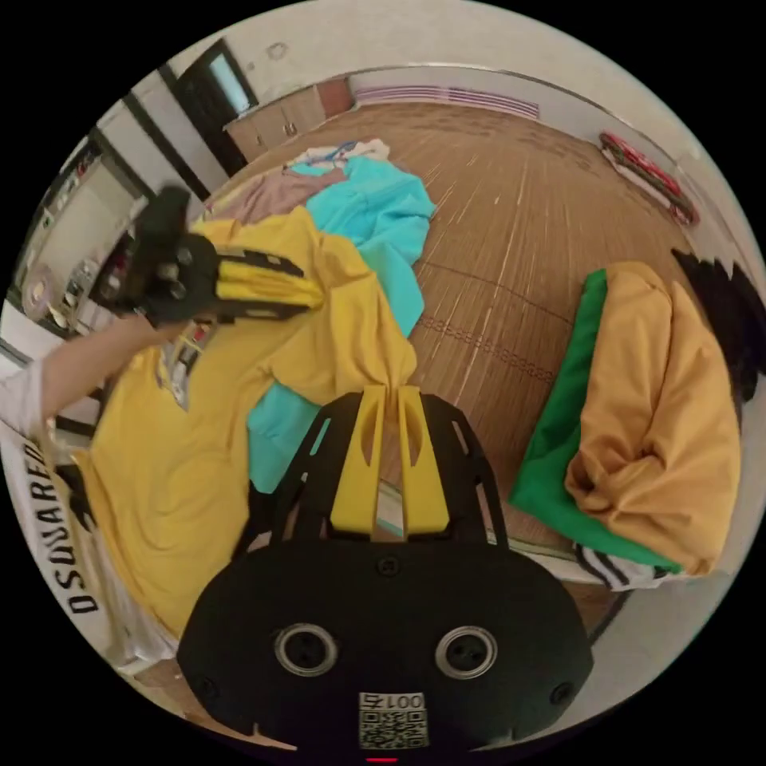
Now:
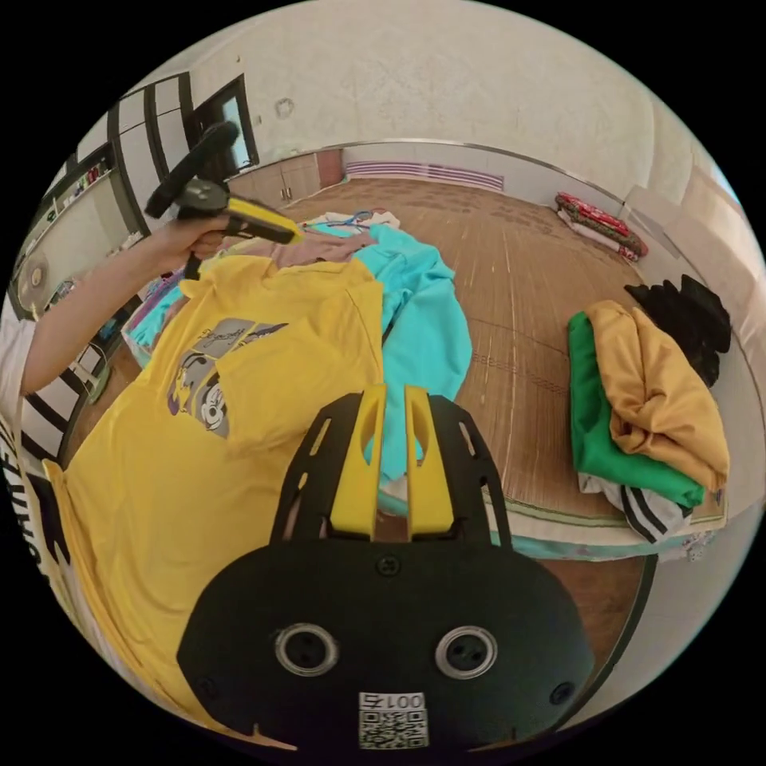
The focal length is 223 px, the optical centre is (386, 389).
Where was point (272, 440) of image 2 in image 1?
[211, 413]
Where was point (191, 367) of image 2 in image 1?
[165, 345]
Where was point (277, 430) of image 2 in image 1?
[212, 406]
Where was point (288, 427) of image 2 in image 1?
[219, 403]
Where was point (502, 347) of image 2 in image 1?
[472, 308]
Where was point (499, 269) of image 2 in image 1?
[505, 202]
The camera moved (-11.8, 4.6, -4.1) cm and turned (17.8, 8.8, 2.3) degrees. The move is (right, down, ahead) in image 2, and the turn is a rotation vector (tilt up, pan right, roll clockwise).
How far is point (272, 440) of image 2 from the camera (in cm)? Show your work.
Match in image 1: (211, 413)
Lens distortion: too large to triangulate
Depth ~ 20.1 cm
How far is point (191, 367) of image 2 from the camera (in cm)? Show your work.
Match in image 1: (165, 345)
Lens distortion: too large to triangulate
Depth ~ 24.4 cm
